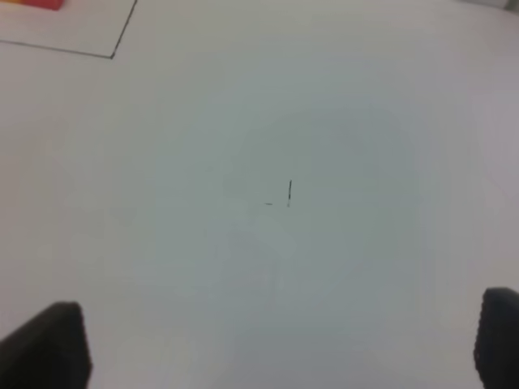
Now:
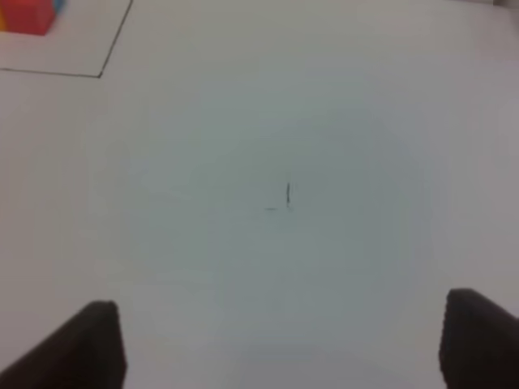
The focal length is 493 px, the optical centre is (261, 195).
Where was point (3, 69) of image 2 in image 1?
[16, 43]
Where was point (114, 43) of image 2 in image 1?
[127, 23]
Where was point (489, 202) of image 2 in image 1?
[481, 210]
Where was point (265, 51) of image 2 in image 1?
[276, 41]
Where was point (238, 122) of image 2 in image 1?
[245, 114]
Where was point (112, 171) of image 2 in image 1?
[120, 156]
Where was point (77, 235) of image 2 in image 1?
[84, 218]
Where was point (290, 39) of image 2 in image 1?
[302, 29]
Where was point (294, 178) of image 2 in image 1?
[296, 175]
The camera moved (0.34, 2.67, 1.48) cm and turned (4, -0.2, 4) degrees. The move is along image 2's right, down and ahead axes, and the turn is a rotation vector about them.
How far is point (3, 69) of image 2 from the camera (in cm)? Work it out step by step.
Match in image 1: (16, 43)
Lens distortion: small
Corrected for the turn = (16, 43) rotated by (-4, 0.2, -4) degrees = (14, 97)
Disparity in y = 97 - 69 = 28 px
Pixels from centre = 97 - 195 = -98 px
Depth = (focal length × move down - pixels from centre × move ahead) / disparity = (493 × 2.67 - (-98) × 1.48) / 28 = (1316.31 - (-145.04)) / 28 = 1461.35 / 28 = 52.2 cm
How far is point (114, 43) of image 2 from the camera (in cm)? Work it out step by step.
Match in image 1: (127, 23)
Lens distortion: small
Corrected for the turn = (127, 23) rotated by (-4, 0.2, -4) degrees = (121, 70)
Disparity in y = 70 - 43 = 27 px
Pixels from centre = 70 - 195 = -125 px
Depth = (focal length × move down - pixels from centre × move ahead) / disparity = (493 × 2.67 - (-125) × 1.48) / 27 = (1316.31 - (-185)) / 27 = 1501.31 / 27 = 55.6 cm
